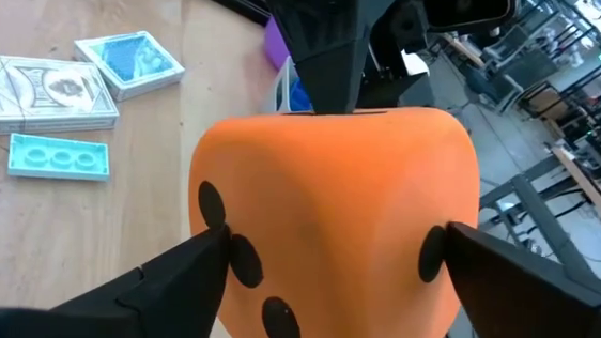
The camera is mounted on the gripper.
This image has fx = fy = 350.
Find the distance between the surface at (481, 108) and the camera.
402 cm
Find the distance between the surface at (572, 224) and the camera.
247 cm
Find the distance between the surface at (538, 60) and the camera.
344 cm
